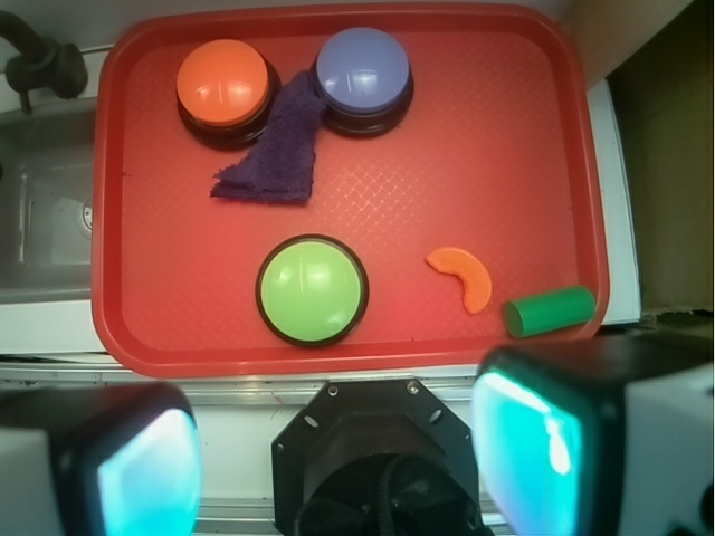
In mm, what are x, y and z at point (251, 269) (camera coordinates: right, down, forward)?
(-70, -3, 294)

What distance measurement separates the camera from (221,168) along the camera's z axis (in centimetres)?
30.1

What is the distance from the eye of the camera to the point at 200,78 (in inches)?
10.83

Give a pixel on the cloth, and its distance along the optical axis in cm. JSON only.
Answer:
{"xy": [274, 151], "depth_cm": 28.6}

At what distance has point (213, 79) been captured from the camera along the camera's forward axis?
275 millimetres

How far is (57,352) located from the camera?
0.288 metres

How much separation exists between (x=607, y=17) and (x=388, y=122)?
0.188 metres

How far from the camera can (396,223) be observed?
298 millimetres

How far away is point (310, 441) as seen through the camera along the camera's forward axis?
0.258m

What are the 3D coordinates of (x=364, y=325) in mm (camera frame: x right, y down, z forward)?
(20, 41, 290)

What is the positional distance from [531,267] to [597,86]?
0.601 feet

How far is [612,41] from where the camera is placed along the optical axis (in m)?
0.258

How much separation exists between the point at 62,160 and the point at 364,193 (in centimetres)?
26.4

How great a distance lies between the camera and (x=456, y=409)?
28.2 centimetres

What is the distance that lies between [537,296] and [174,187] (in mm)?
303
